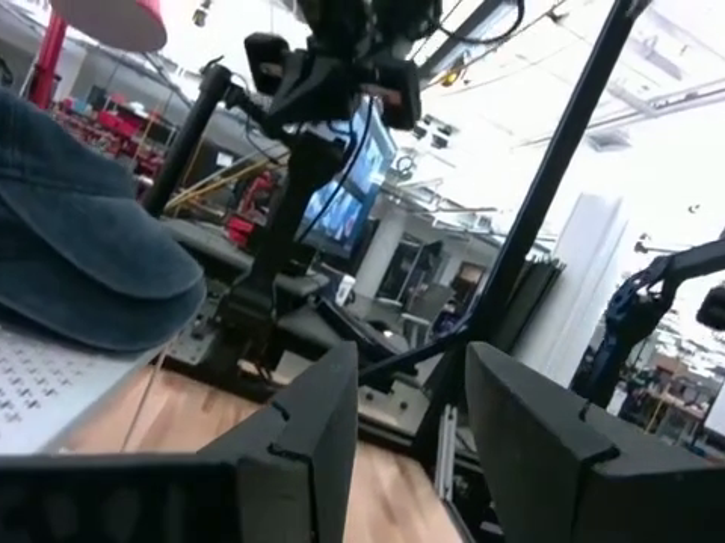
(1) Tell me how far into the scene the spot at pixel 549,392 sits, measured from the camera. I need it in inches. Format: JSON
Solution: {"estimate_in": 3.1}
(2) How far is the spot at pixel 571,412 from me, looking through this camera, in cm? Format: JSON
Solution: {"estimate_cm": 7.1}
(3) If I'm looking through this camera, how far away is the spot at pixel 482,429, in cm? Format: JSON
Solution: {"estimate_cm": 9.1}
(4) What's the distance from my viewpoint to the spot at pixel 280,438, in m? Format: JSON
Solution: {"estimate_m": 0.064}
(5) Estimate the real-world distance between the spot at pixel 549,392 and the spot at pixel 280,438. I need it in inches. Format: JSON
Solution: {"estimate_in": 1.7}
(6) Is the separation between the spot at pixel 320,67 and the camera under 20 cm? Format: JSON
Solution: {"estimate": false}
